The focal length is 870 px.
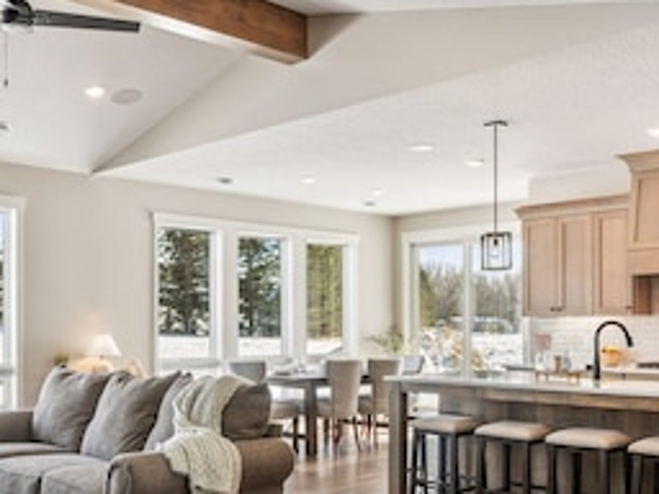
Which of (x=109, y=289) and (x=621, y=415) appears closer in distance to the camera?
(x=621, y=415)

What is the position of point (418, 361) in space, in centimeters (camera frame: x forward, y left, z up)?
(952, -95, -127)

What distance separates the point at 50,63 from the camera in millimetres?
6002

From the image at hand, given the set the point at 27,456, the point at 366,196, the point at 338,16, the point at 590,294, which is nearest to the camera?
the point at 27,456

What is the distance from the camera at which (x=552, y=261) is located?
8.08 metres

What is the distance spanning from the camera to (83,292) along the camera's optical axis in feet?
25.8

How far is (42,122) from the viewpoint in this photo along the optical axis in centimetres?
681

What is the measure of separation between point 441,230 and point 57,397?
6.46 m

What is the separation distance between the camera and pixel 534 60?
485 cm

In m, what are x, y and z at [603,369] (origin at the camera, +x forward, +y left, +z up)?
(7.28, -2.23, -1.02)

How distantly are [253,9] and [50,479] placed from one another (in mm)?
3055

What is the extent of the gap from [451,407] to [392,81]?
7.37 feet

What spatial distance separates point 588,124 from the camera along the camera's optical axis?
6.33 m

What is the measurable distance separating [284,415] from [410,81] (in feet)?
12.2

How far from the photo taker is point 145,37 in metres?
6.02

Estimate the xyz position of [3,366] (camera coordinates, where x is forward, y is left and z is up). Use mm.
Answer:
(7261, 2830, -1038)

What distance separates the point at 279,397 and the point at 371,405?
925 mm

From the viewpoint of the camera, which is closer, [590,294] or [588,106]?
[588,106]

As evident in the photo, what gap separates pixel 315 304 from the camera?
1041cm

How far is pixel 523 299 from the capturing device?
27.3 ft

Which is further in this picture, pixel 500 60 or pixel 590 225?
pixel 590 225

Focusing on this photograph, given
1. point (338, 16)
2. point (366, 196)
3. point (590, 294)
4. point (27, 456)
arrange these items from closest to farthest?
point (27, 456)
point (338, 16)
point (590, 294)
point (366, 196)

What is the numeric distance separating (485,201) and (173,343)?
12.7ft
